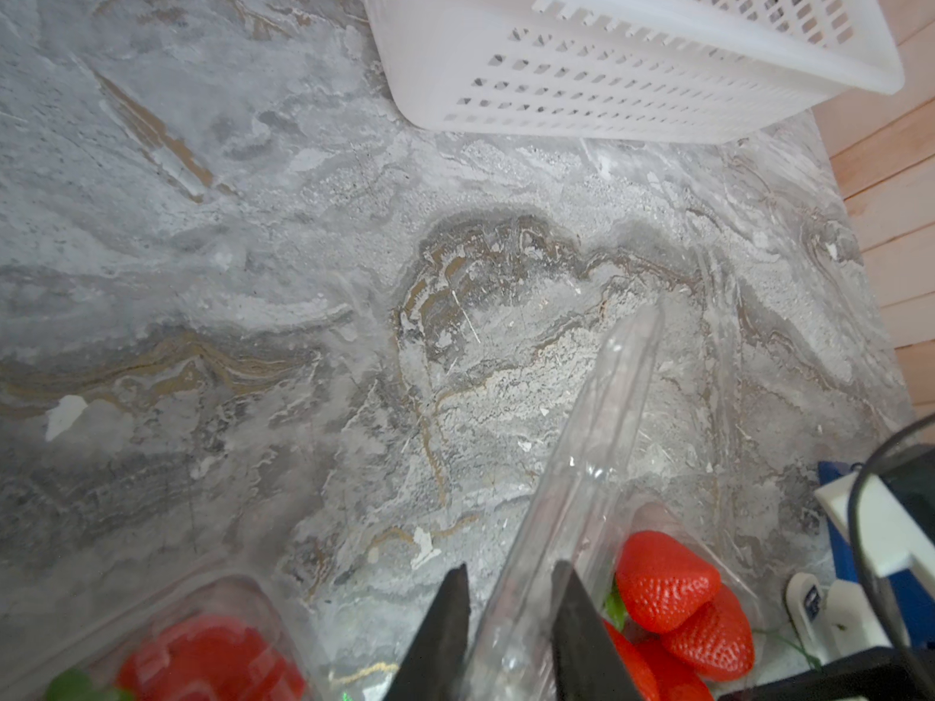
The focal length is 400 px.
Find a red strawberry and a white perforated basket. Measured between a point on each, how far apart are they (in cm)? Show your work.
Red strawberry: at (665, 582), depth ≈ 16.0 cm
White perforated basket: at (672, 67), depth ≈ 18.7 cm
Difference across the image ≈ 21.3 cm
Depth difference = 18.7 - 16.0 = 2.7 cm
Total distance = sqrt(difference across the image^2 + depth difference^2) = sqrt(21.3^2 + 2.7^2) = 21.5 cm
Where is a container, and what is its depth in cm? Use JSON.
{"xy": [590, 463], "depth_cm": 20.0}
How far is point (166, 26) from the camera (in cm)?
15.4
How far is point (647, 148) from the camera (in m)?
0.29
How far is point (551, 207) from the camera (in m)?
0.23
